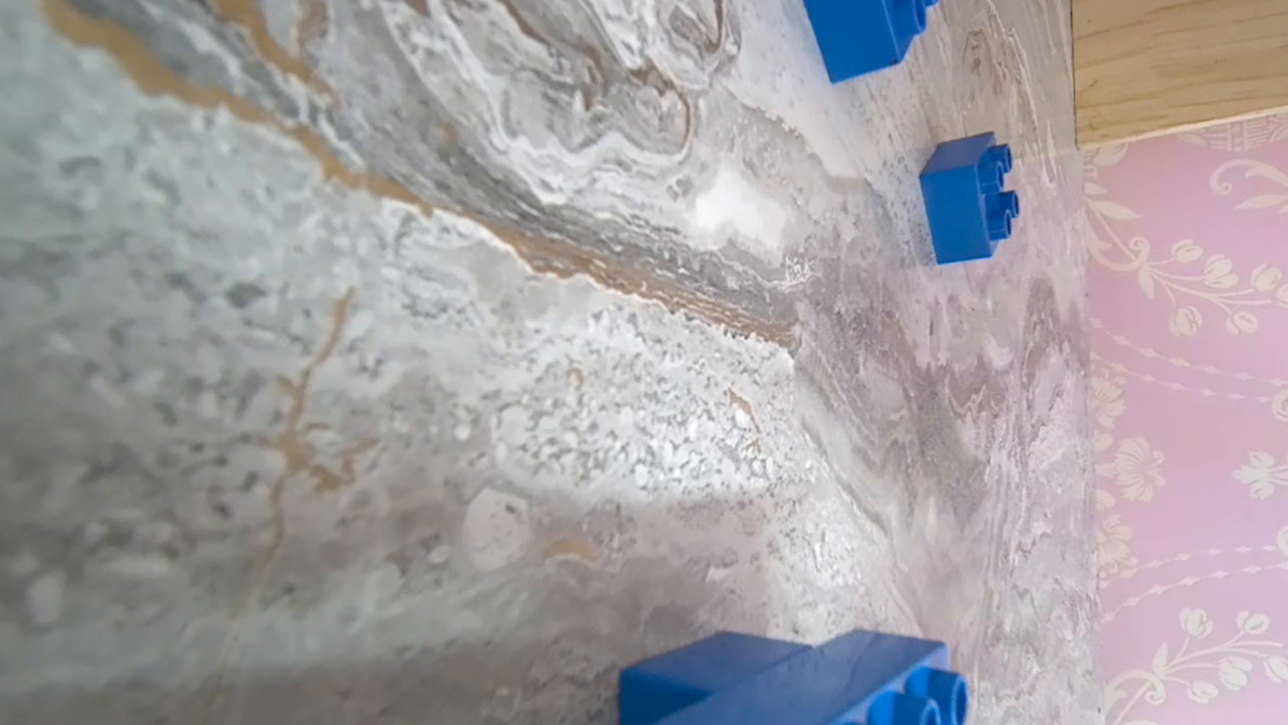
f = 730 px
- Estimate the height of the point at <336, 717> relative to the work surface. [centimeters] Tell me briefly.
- It's 0.0 centimeters up.
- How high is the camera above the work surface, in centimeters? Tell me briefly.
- The camera is at 8.2 centimeters.
